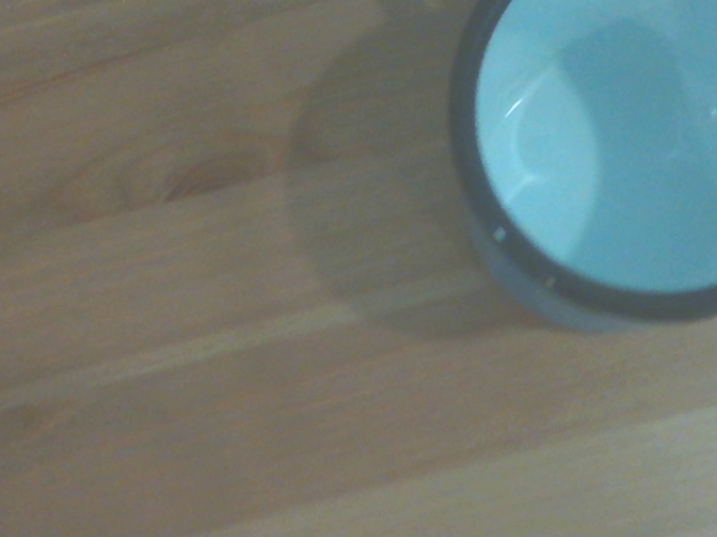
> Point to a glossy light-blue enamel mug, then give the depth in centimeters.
668,109, 29.5cm
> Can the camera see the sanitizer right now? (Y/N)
N
